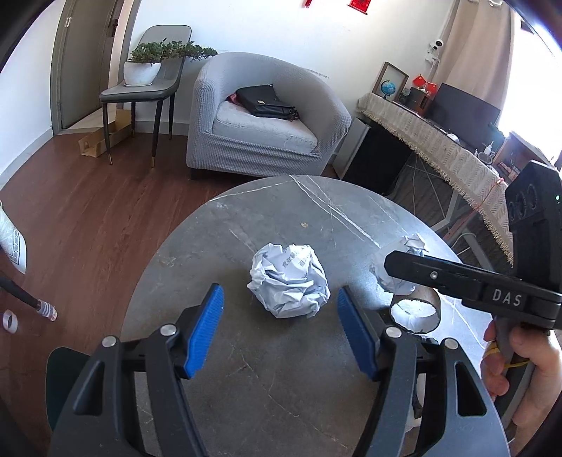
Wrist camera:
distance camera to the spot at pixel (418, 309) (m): 0.17
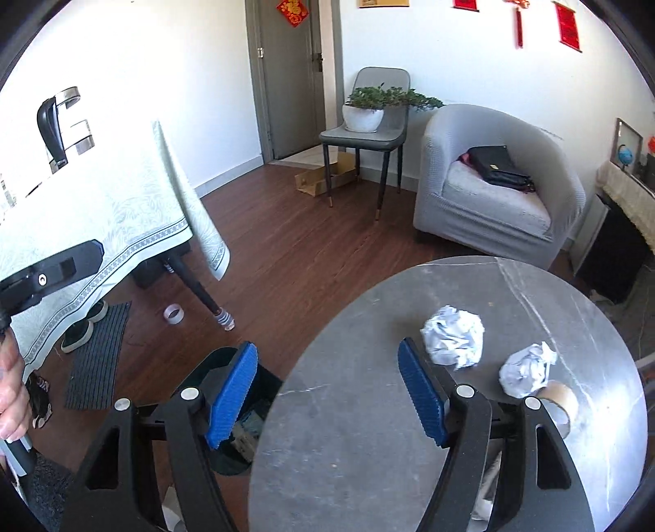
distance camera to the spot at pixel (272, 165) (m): 2.09
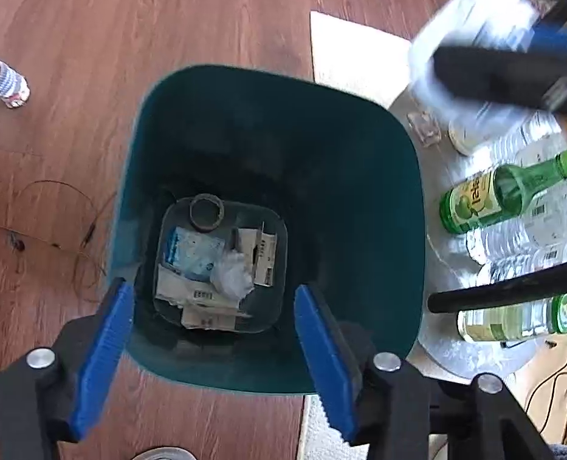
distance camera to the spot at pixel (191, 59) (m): 0.56
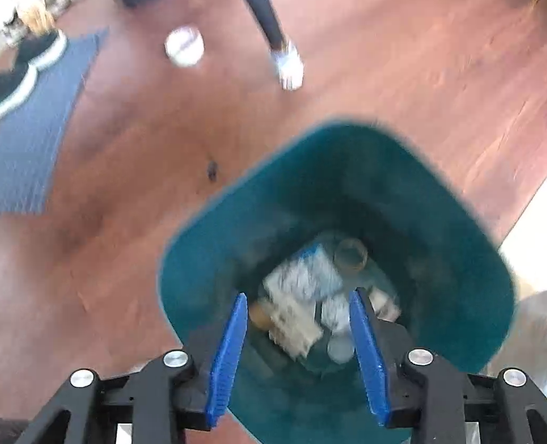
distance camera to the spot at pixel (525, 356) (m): 0.29
